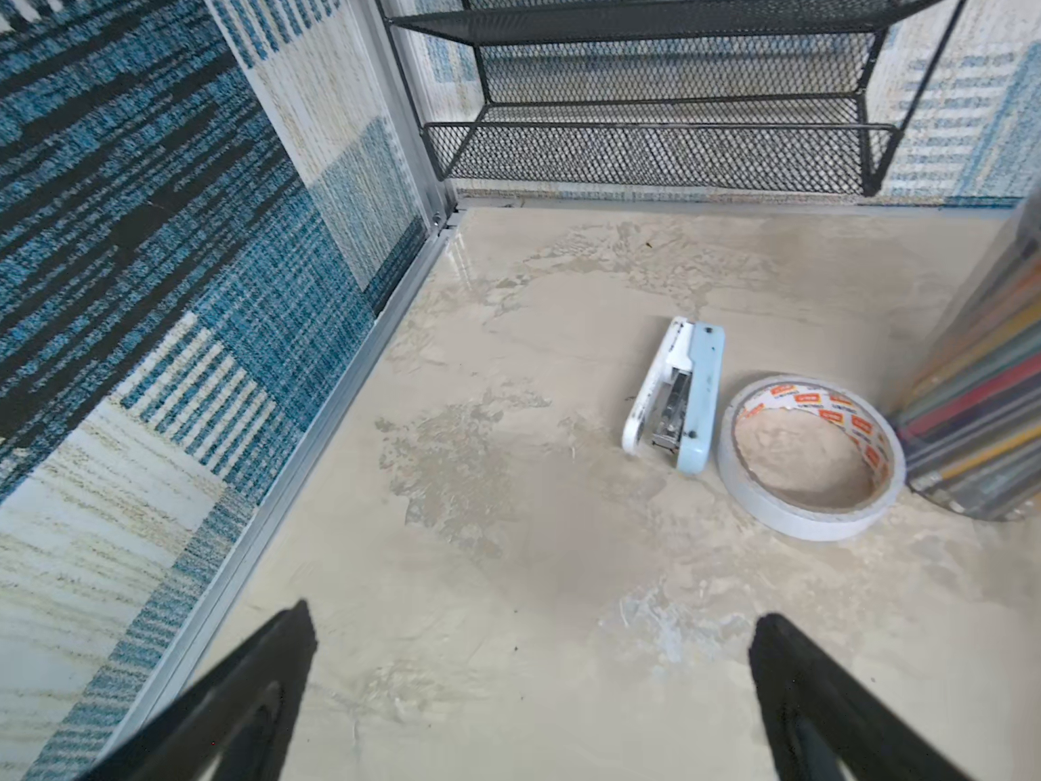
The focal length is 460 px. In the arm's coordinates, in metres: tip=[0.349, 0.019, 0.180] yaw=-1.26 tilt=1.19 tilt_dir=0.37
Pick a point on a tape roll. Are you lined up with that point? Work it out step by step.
Tape roll: pixel (779, 391)
Spot straight below the gripper: (589, 730)
Error right in the image: about 0.135 m
Error up in the image: about 0.157 m
Image right, in the arm's axes = (cos(yaw), sin(yaw)) = (cos(-1.26), sin(-1.26)) = (0.306, -0.952)
Image up, in the arm's axes = (-sin(yaw), cos(yaw)) = (0.952, 0.306)
Move = error right * image right + error up * image up = 0.135 * (0.306, -0.952) + 0.157 * (0.952, 0.306) = (0.191, -0.080) m
Target = tip + move = (0.349, 0.019) + (0.191, -0.080) = (0.540, -0.061) m
Distance to move = sqrt(0.191^2 + (-0.080)^2) = 0.207 m
Lined up (within 0.02 m)? 0.207 >= 0.02, so no
